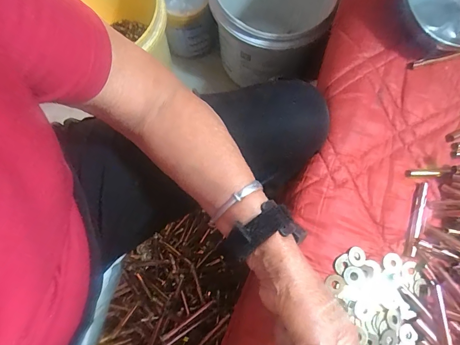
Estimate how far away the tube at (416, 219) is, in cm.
38.3
